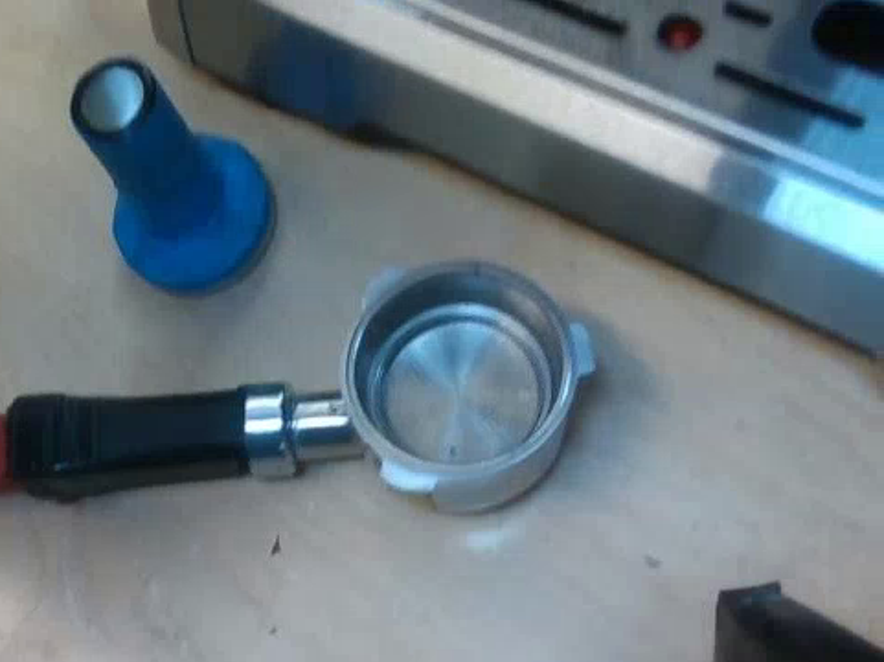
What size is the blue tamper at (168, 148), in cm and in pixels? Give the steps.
Actual size: about 7.1 cm
Edge pixels: (137, 61), (218, 286)
Size in pixels = sqrt((218 - 137)^2 + (286 - 61)^2) = 239 px
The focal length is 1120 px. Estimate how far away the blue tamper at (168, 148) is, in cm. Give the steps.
Distance from the camera = focal length * actual size / size in pixels = 1120 * 7.1 / 239 = 33.3 cm
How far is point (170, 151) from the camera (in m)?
0.30
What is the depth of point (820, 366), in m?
0.30
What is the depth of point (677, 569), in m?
0.29
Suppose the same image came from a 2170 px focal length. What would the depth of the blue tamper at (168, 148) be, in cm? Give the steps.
Distance from the camera = focal length * actual size / size in pixels = 2170 * 7.1 / 239 = 64.5 cm
